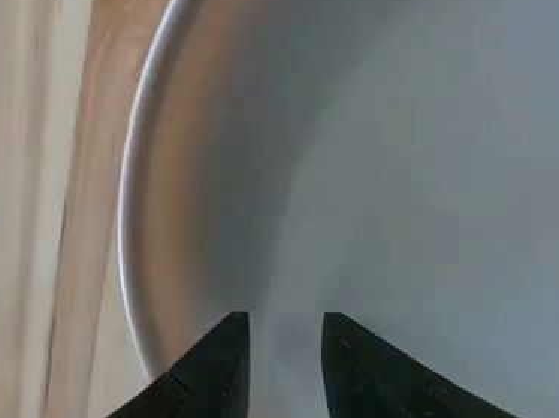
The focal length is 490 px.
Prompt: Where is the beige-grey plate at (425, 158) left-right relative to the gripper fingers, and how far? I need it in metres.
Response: Right: 0.030 m.

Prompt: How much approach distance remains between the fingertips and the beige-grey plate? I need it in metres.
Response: ~0.012 m.

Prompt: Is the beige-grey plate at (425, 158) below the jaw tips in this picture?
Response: No.

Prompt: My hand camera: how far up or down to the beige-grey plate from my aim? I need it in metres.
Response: Up: 0.038 m.

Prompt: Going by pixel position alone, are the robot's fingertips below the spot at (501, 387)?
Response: No.

